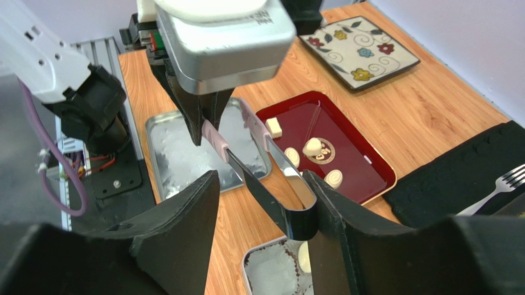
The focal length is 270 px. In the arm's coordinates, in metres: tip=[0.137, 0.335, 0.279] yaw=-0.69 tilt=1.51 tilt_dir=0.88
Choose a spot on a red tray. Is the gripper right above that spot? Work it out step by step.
Red tray: pixel (307, 114)
Spot straight below the gripper: (257, 176)
Offset right in the picture ~ 0.105 m
Offset up in the picture ~ 0.284 m
Picture right, in the arm's axes = (cos(yaw), sin(yaw)) = (cos(-0.69), sin(-0.69)) = (0.771, -0.637)
Picture up, in the arm's axes = (-sin(yaw), cos(yaw)) = (0.637, 0.771)
Move = offset right * picture right + offset up * picture up = 0.105 * (0.771, -0.637) + 0.284 * (0.637, 0.771) = (0.262, 0.152) m
New position = tip + move = (0.137, 0.335) + (0.262, 0.152) = (0.399, 0.487) m
Length of the move = sqrt(0.262**2 + 0.152**2) = 0.303 m
Lined up (within 0.02 m)? 0.303 >= 0.02, so no
